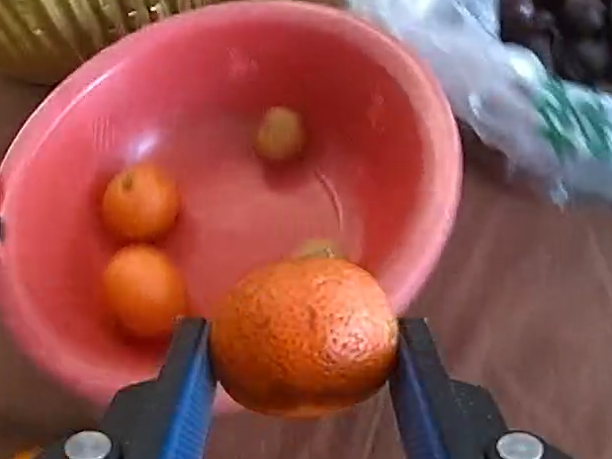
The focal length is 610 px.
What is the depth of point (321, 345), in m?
0.106
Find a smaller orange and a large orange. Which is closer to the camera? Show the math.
Smaller orange: pixel (141, 202), depth ≈ 26.5 cm
Large orange: pixel (306, 331), depth ≈ 10.7 cm
Depths: 10.7 < 26.5
Closer: large orange
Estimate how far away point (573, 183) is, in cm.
22.1
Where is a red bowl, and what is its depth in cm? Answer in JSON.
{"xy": [180, 95], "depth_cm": 30.1}
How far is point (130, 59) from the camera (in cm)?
28.5
